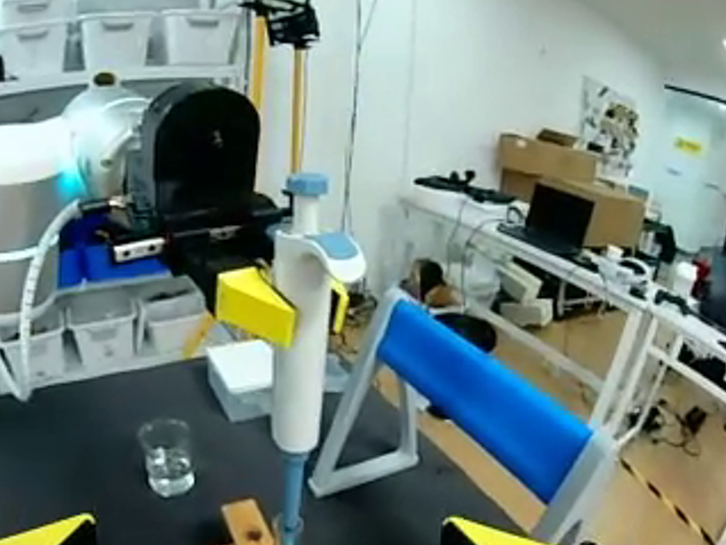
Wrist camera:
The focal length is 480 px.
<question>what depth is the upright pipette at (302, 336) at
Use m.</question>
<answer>It's about 0.219 metres away.</answer>
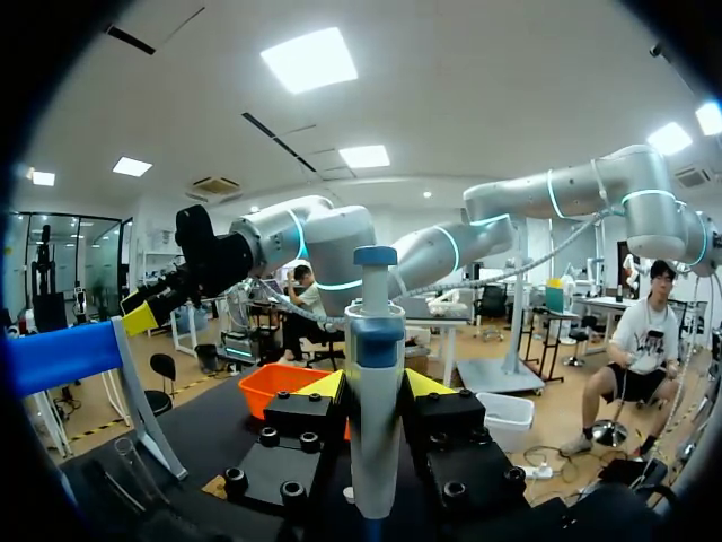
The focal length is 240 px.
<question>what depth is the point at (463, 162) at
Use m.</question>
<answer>It's about 2.909 metres away.</answer>
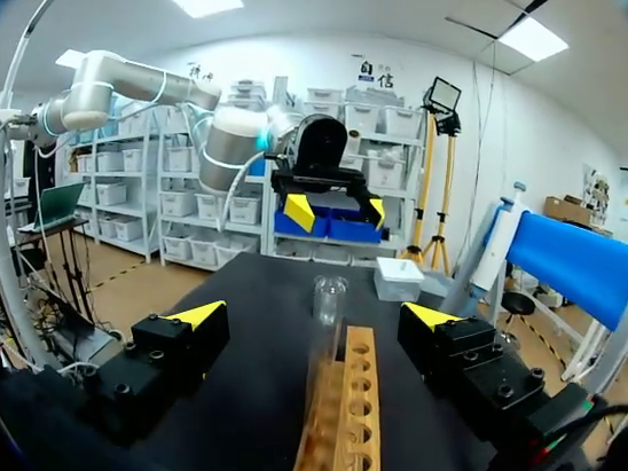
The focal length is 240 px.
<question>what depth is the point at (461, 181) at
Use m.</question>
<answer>It's about 2.137 metres away.</answer>
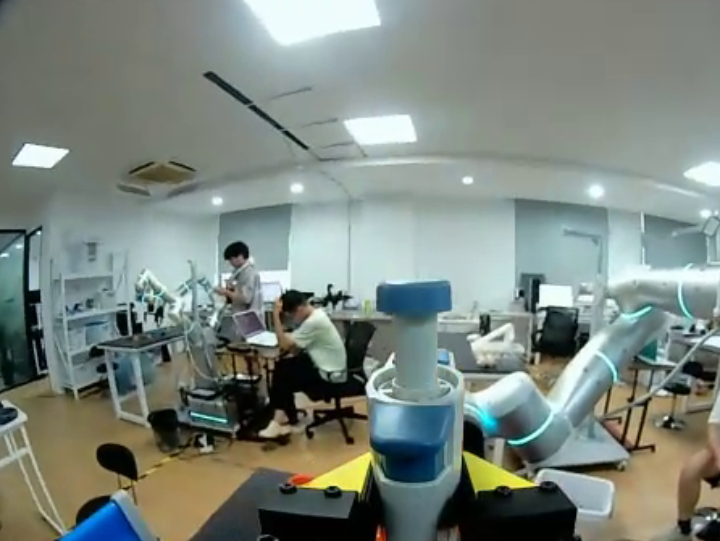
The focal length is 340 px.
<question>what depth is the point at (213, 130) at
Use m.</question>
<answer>It's about 2.780 metres away.</answer>
